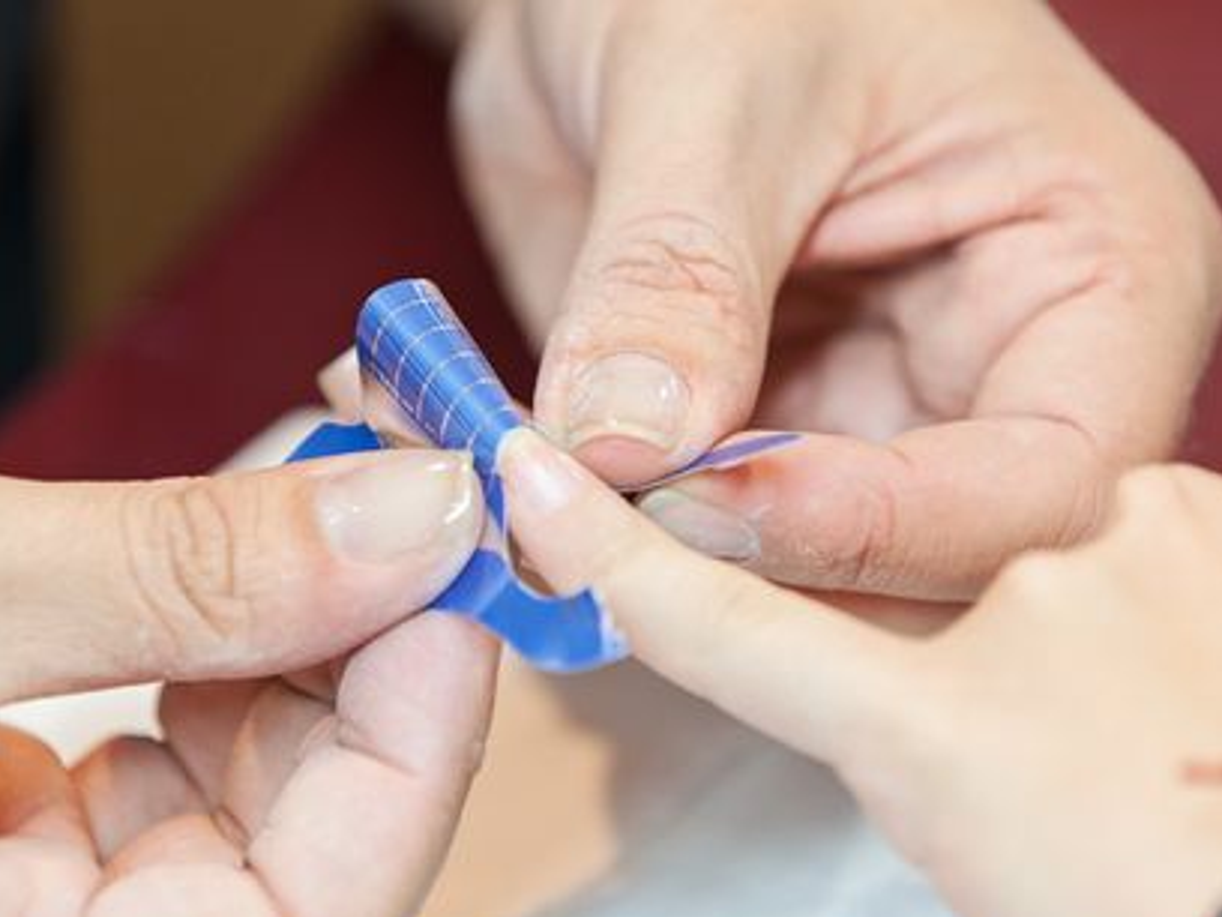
[request] Judging by the image, how wide do you think the nail form at (483, 424) is (mm)? Leave out the unit.
[reply] 49
